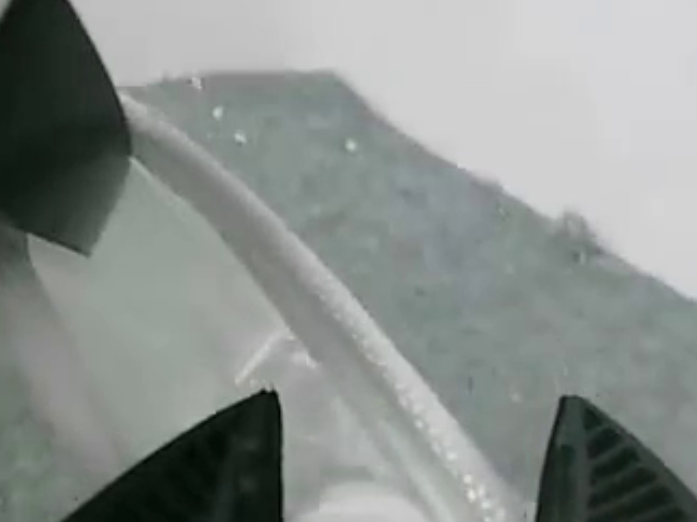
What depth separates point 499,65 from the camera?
54.4 cm

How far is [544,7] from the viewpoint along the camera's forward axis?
1.691ft

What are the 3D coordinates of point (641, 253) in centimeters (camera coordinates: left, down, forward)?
(-14.6, -0.4, 47.9)

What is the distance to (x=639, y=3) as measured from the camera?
0.471 meters

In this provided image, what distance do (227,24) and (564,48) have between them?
327 millimetres

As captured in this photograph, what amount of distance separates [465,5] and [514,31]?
4.1cm

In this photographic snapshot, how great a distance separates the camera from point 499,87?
546 millimetres

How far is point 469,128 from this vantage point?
0.566 meters

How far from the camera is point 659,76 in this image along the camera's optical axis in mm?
467

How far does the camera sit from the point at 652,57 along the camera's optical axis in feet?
1.539

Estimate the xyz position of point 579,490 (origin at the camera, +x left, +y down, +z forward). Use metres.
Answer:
(-0.024, 0.024, 0.101)

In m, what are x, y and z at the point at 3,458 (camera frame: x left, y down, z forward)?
(0.120, 0.069, 0.346)

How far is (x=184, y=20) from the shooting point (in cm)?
79.7

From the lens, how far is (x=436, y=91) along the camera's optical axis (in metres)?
0.582
